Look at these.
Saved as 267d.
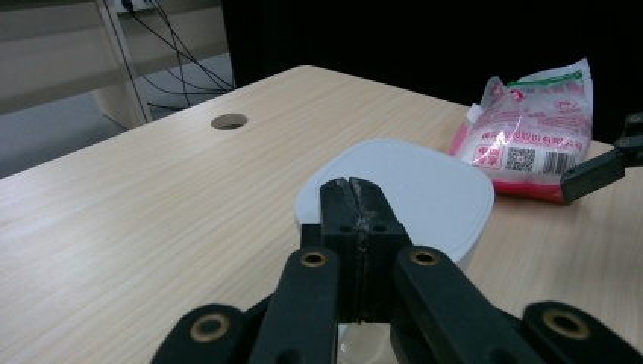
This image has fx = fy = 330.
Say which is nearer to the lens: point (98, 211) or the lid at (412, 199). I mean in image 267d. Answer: the lid at (412, 199)
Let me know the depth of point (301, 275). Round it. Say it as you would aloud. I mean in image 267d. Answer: seven centimetres
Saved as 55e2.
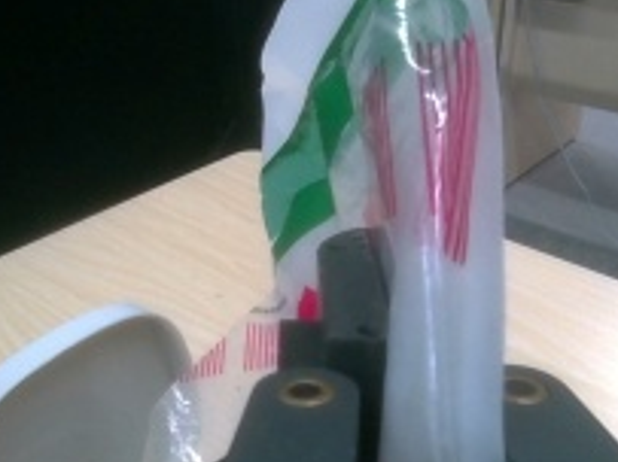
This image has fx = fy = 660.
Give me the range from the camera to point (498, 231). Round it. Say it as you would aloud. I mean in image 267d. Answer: twenty-nine centimetres
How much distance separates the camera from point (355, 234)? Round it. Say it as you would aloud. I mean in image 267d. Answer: eight centimetres
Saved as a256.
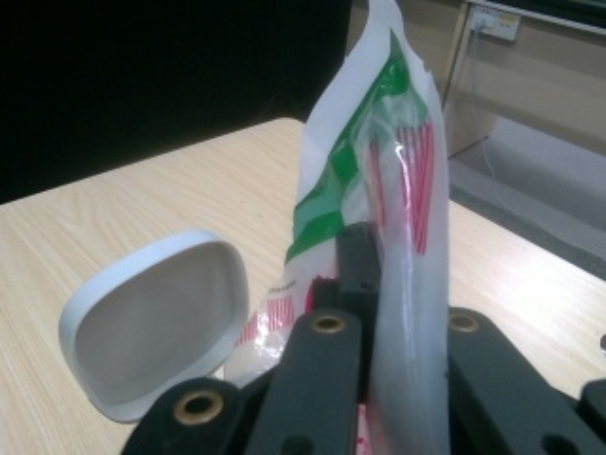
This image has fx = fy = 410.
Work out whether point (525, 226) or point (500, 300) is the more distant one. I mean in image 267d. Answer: point (525, 226)
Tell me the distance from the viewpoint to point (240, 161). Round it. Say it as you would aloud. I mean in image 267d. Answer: thirty-seven centimetres
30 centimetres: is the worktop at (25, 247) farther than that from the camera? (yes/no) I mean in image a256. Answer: yes
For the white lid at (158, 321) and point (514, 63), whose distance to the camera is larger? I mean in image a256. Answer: point (514, 63)
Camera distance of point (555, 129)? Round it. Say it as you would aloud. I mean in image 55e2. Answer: two hundred three centimetres
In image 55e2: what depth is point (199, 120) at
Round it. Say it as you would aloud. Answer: one hundred sixteen centimetres
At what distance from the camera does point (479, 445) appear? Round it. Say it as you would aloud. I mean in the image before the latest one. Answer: six centimetres
